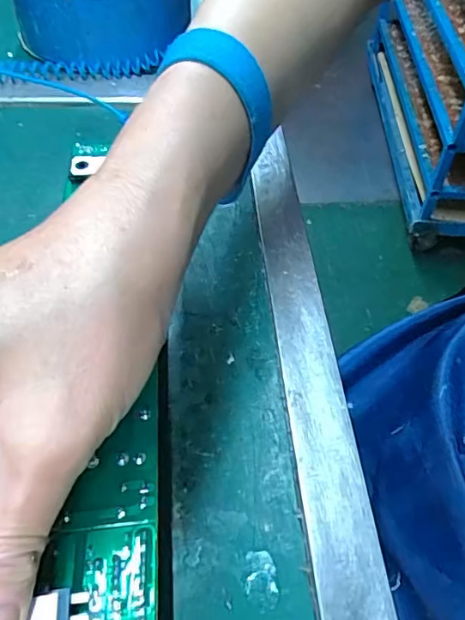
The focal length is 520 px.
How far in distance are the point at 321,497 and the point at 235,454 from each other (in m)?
0.036

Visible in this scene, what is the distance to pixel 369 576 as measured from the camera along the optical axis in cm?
17.7

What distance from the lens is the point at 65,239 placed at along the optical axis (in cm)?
13.3

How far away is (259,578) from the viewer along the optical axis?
18.2cm

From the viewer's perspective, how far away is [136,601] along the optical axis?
0.506 feet

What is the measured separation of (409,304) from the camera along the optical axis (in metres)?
1.220

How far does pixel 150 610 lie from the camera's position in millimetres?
153

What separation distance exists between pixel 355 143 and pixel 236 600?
141.1cm

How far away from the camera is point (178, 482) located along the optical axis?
0.200 metres

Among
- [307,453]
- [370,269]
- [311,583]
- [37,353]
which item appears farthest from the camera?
[370,269]

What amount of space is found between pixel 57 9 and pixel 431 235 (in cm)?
106.0

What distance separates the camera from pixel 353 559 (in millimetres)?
181

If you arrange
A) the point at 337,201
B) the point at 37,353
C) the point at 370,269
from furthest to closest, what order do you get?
the point at 337,201 > the point at 370,269 > the point at 37,353

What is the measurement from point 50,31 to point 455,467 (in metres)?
0.357

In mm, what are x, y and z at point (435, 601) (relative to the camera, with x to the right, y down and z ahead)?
(101, 144, 269)

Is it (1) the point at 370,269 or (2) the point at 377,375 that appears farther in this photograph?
(1) the point at 370,269

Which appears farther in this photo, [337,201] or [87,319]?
[337,201]

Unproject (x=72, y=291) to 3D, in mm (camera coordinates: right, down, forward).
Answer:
(-38, -5, 127)

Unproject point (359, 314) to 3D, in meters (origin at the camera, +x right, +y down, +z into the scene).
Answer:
(0.292, 0.008, 1.190)

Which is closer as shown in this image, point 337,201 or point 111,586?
point 111,586

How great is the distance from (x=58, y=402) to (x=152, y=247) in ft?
0.148

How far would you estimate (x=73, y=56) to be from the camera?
0.339 metres

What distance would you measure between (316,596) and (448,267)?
48.65 inches
